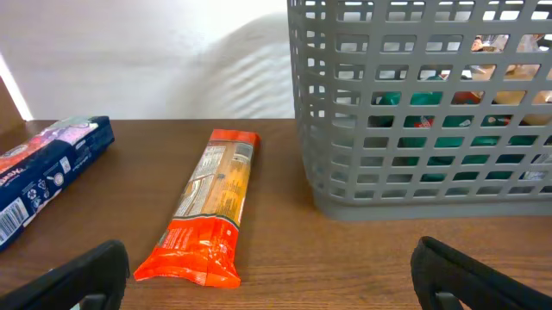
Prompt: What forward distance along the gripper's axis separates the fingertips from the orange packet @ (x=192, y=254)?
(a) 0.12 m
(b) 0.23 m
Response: (a) 0.12 m

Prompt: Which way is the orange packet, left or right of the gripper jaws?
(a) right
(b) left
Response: (b) left

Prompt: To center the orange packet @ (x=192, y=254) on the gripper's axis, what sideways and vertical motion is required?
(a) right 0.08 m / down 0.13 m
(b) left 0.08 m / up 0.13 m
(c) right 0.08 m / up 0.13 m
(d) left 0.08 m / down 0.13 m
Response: (d) left 0.08 m / down 0.13 m

